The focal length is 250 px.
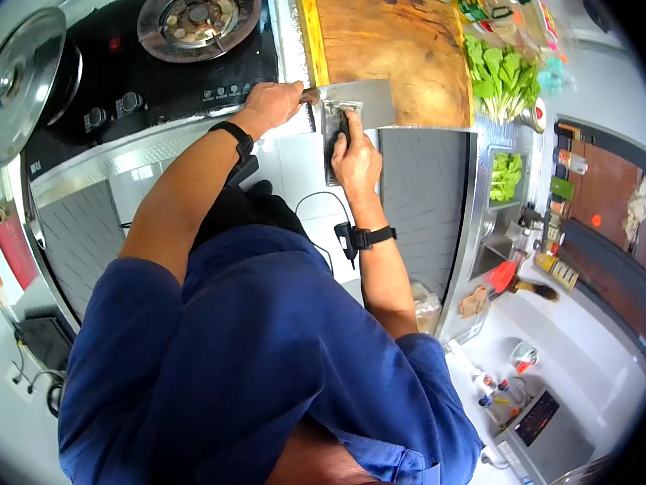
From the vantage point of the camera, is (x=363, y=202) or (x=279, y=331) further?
(x=363, y=202)

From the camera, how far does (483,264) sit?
1678 millimetres

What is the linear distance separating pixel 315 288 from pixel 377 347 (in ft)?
0.34

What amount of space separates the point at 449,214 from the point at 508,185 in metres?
0.32

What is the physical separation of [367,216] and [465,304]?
3.031 ft

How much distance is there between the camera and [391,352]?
259mm

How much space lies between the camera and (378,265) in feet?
1.36

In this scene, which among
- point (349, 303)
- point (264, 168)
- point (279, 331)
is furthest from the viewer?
point (264, 168)

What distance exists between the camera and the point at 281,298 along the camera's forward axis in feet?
0.86

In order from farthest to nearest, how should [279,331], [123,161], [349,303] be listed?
[123,161]
[349,303]
[279,331]

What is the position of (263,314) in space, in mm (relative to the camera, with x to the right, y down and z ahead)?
(-58, 73, 236)

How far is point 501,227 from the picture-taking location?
103.0 centimetres

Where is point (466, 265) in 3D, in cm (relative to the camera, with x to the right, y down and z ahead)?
(59.8, 9.6, 90.3)

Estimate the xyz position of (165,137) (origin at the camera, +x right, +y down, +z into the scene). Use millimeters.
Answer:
(-316, -215, 399)

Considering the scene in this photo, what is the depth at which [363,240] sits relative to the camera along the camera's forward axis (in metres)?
0.43

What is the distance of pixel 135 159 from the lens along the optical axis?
1.285 feet

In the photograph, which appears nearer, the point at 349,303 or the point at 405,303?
the point at 349,303

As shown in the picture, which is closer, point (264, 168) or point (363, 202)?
point (363, 202)

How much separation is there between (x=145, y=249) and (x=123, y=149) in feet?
1.25

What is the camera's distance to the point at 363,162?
0.41 meters

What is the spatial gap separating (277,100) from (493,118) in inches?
30.52

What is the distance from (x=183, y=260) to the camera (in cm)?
22.5

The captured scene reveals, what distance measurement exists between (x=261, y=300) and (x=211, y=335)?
0.07 metres
